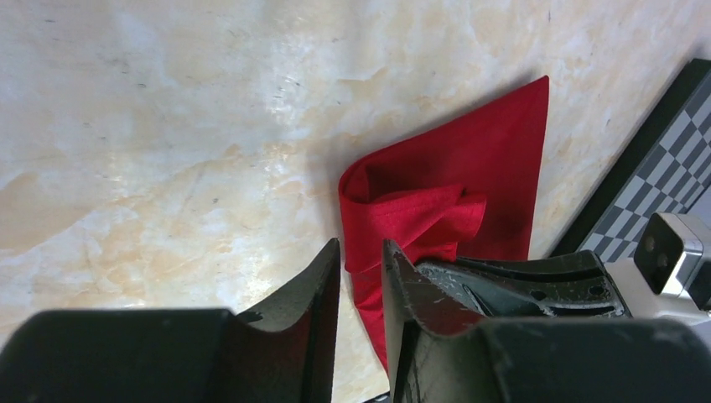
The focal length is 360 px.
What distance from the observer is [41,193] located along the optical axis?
0.13m

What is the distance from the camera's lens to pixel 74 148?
0.13 m

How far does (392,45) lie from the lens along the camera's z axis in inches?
6.81

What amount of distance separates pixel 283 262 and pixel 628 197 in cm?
38.3

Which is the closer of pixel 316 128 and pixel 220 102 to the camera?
pixel 220 102

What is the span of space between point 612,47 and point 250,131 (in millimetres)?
273

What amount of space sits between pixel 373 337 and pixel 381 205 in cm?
15.7

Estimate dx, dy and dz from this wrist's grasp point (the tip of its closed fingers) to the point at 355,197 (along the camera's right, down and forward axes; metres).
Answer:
(-0.004, -0.021, 0.050)

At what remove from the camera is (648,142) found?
353 millimetres

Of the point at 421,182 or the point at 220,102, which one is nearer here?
the point at 220,102

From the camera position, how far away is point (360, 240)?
0.642 ft

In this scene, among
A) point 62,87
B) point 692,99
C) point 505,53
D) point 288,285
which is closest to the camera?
point 288,285

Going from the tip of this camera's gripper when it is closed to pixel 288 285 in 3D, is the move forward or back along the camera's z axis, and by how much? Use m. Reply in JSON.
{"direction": "back", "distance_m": 0.052}

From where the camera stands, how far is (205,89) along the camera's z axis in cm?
14.1

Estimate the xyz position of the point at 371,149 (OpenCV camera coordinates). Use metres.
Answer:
(0.005, -0.028, 0.199)

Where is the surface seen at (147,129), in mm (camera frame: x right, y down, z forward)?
(-82, -27, 137)

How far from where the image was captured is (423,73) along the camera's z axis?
19.0 cm

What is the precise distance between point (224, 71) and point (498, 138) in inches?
7.03

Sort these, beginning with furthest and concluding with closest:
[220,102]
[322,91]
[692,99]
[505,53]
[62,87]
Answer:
[692,99] > [505,53] > [322,91] > [220,102] > [62,87]

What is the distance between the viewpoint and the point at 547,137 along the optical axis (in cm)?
28.4

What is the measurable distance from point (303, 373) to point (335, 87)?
0.431ft

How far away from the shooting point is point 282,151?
0.563ft

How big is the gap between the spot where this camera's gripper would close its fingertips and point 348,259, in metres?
0.06

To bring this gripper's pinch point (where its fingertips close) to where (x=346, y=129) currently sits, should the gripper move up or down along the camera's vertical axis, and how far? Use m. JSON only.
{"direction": "up", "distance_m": 0.056}

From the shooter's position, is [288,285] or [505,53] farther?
[505,53]

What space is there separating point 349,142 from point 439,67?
0.06m

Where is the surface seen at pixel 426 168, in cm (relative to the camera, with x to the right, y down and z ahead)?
(4.0, -2.0, 22.3)
